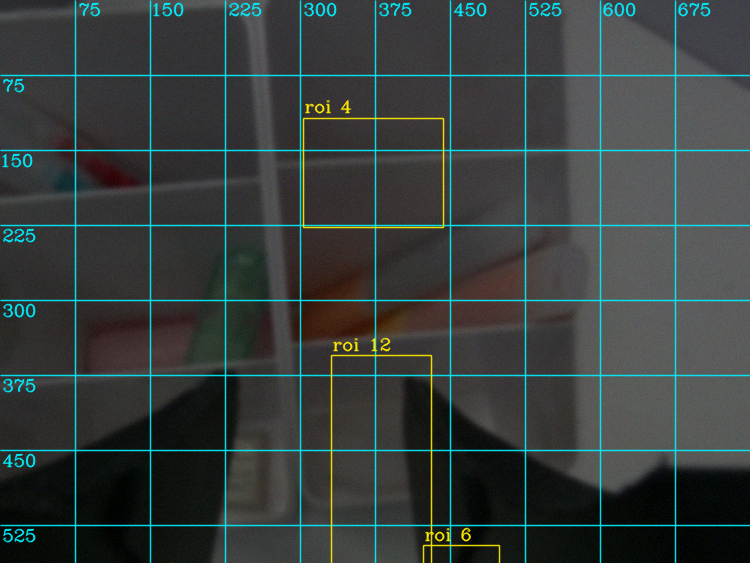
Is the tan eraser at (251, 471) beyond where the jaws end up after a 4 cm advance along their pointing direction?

No

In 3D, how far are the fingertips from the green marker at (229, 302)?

6.8 cm

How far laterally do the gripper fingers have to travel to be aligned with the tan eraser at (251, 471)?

Left 3.0 cm

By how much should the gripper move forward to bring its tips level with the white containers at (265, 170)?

5.5 cm

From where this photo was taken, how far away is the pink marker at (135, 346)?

24.8 cm

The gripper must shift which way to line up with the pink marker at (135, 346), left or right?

Left

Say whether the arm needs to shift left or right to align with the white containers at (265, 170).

Left

